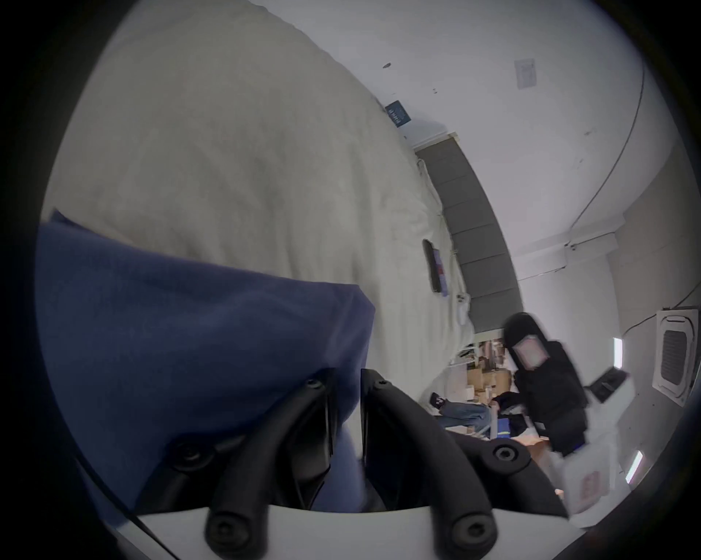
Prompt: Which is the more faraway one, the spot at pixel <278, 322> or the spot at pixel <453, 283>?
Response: the spot at pixel <453, 283>

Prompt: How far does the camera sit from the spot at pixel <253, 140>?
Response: 0.144 metres

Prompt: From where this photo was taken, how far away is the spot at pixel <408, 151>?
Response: 0.843 metres

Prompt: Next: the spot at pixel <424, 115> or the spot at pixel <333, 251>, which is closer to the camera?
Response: the spot at pixel <333, 251>

